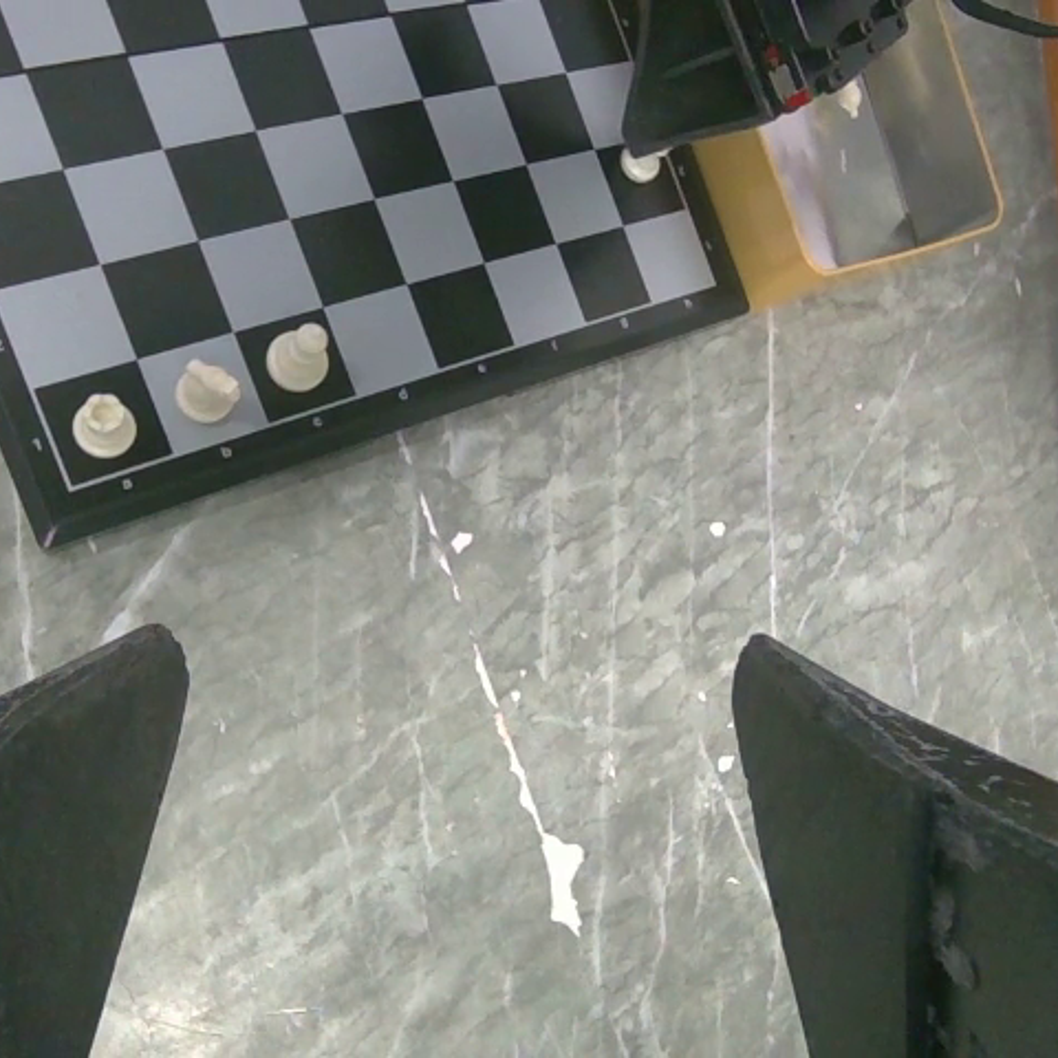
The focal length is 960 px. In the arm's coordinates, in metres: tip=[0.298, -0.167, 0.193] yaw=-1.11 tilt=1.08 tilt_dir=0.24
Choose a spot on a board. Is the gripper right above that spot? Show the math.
Board: at (201, 175)
Where the gripper would land: (267, 660)
Offset right in the picture: about -0.032 m
Offset up in the picture: about 0.158 m
Picture right, in the arm's axes = (cos(yaw), sin(yaw)) = (cos(-1.11), sin(-1.11)) = (0.445, -0.896)
Picture up, in the arm's axes = (-sin(yaw), cos(yaw)) = (0.896, 0.445)
Move = offset right * picture right + offset up * picture up = -0.032 * (0.445, -0.896) + 0.158 * (0.896, 0.445) = (0.127, 0.099) m
Target = tip + move = (0.298, -0.167) + (0.127, 0.099) = (0.425, -0.068) m
Length of the move = sqrt(0.127^2 + 0.099^2) = 0.161 m
Lined up (within 0.02 m)? 0.161 >= 0.02, so no
